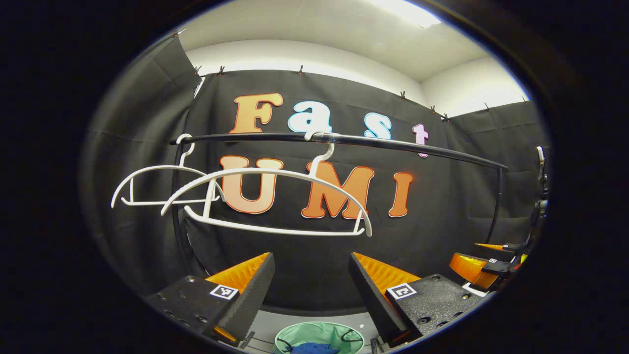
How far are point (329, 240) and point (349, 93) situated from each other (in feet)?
3.175

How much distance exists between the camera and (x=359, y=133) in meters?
0.797

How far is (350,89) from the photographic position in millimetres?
808

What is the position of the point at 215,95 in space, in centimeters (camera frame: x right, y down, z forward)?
(-60.6, -59.4, 69.1)

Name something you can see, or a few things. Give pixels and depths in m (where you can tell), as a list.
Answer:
- white plastic hangers [268,199]
- thin black metal clothes rail [344,140]: 0.245 m
- bright ceiling panel [408,11]

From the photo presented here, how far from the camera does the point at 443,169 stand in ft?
2.915

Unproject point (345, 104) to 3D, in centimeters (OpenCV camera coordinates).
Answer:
(18.1, -49.4, 79.7)

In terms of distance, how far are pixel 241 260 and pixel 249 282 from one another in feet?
2.772

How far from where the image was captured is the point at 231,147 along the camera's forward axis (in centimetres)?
70.2

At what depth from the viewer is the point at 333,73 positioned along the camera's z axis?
827 mm

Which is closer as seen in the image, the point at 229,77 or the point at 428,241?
the point at 229,77

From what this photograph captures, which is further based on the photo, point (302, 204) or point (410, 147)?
point (302, 204)

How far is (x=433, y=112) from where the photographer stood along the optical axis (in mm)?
914

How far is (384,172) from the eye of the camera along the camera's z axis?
808mm

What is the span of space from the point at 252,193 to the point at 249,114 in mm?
472

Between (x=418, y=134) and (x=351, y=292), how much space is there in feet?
4.233

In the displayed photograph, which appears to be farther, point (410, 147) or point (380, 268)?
point (410, 147)

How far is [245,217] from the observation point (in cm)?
71.6
